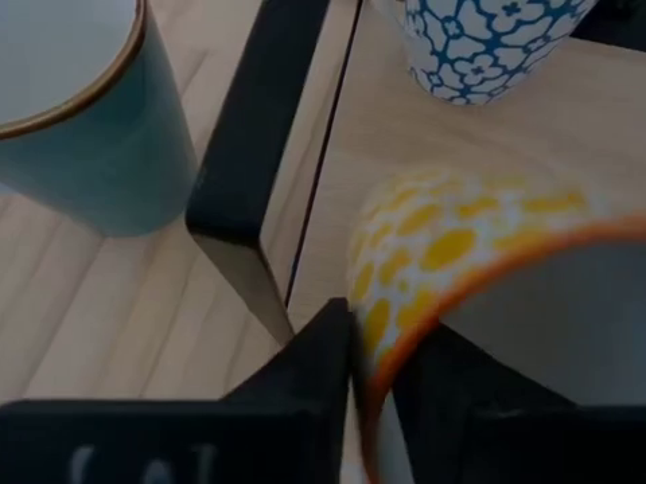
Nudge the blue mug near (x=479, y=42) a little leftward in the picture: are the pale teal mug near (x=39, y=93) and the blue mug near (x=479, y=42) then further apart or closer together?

Closer together

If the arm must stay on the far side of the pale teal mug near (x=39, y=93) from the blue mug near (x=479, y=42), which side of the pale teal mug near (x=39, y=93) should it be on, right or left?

Left

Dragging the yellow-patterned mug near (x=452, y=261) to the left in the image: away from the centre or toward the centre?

Toward the centre

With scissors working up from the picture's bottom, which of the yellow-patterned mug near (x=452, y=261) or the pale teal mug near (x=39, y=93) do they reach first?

The yellow-patterned mug

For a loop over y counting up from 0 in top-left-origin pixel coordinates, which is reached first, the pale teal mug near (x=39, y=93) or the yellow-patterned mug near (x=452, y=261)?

The pale teal mug

